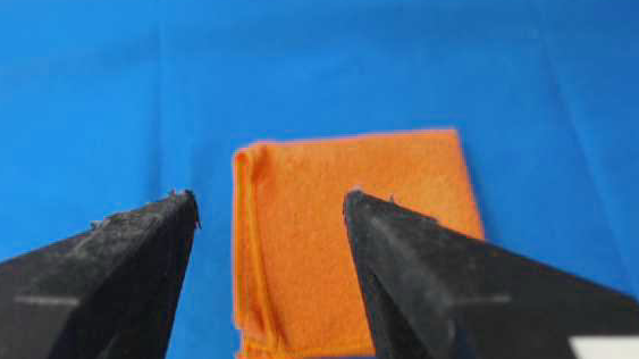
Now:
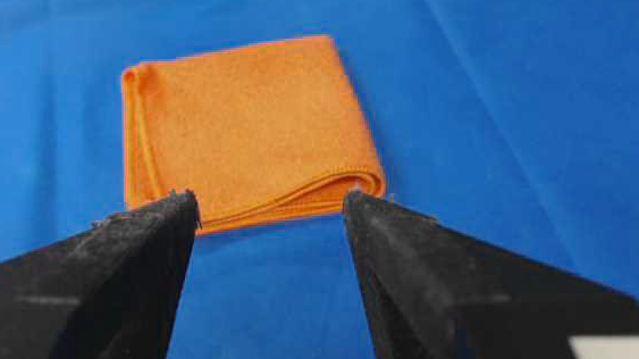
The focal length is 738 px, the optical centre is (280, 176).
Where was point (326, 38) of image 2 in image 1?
[452, 134]
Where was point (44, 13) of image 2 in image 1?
[154, 47]
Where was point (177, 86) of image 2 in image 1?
[290, 173]
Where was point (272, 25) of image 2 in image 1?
[393, 99]
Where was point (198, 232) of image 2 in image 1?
[302, 358]
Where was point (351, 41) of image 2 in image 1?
[476, 133]
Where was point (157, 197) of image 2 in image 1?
[264, 314]
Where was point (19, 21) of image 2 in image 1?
[128, 54]
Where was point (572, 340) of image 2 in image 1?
on the gripper
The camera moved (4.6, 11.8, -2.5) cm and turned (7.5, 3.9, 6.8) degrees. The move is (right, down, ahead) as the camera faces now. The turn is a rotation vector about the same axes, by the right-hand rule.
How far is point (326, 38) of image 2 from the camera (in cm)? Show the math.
In image 1: (452, 134)
Lens distortion: small
Corrected for the turn = (452, 134) rotated by (-7.5, -3.9, -6.8) degrees = (399, 214)
Shift in y = 214 − 38 = 176 px
Pixels from centre = 214 − 176 = 38 px
Depth = (focal length × move down − pixels from centre × move ahead) / shift = (738 × 11.8 − 38 × (-2.5)) / 176 = (8708.4 − (-95)) / 176 = 8803.4 / 176 = 50.0 cm
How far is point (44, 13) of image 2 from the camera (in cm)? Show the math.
In image 1: (154, 47)
Lens distortion: small
Corrected for the turn = (154, 47) rotated by (-7.5, -3.9, -6.8) degrees = (95, 162)
Shift in y = 162 − 13 = 149 px
Pixels from centre = 162 − 176 = -14 px
Depth = (focal length × move down − pixels from centre × move ahead) / shift = (738 × 11.8 − (-14) × (-2.5)) / 149 = (8708.4 − 35) / 149 = 8673.4 / 149 = 58.2 cm
